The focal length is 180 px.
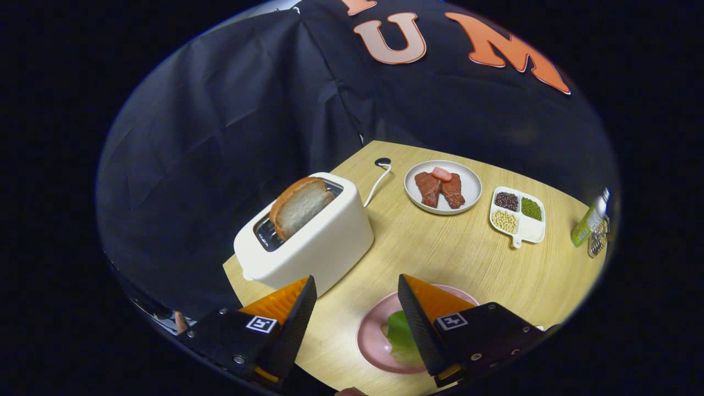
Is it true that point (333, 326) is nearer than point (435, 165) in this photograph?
Yes

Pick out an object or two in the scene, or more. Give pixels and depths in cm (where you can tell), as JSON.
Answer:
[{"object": "pink plate", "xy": [369, 335], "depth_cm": 21.3}, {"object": "greens", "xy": [400, 329]}, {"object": "bread", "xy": [299, 204], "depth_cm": 21.5}, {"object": "toaster", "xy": [307, 242], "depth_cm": 21.7}]

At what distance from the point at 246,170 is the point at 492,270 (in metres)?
0.942

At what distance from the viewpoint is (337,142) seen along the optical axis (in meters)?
0.981

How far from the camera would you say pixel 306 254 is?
0.222 metres

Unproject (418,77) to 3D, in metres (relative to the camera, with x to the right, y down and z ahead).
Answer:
(0.236, -0.569, 0.503)

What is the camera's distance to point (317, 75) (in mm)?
687

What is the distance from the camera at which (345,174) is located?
608mm

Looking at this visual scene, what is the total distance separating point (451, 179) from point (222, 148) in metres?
0.864

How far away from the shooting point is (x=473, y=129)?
1.678ft

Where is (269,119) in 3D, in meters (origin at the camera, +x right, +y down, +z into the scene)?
(-0.414, -0.461, 0.688)

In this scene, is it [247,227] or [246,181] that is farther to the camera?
[246,181]

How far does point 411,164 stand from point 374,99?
57.3 centimetres

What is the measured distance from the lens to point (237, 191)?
0.698 m

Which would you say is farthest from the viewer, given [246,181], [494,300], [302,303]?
[246,181]

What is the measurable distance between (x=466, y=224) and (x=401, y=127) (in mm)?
713

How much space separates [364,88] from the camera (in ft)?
2.509

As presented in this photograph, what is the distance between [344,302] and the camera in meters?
0.287
